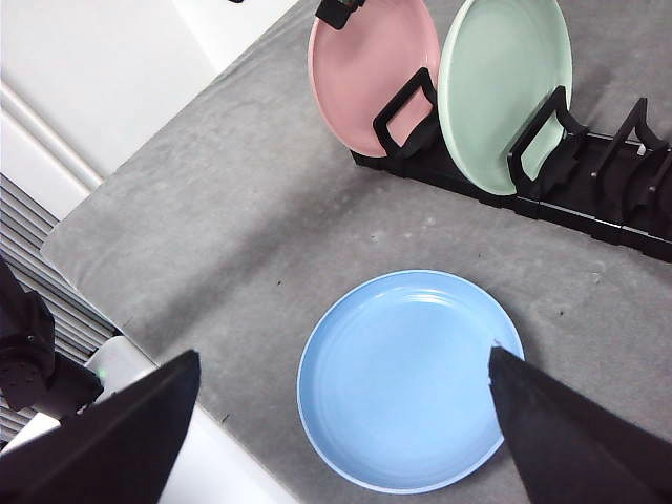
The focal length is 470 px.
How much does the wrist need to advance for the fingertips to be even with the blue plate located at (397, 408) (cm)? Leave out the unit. 22.7
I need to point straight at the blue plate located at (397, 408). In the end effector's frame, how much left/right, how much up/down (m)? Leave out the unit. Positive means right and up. 0.045, -0.203
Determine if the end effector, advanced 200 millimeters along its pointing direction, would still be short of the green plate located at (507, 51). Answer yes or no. yes
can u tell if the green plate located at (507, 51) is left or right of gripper right
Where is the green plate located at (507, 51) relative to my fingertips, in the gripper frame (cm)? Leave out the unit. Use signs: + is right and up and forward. 15.7, 8.5, 39.2
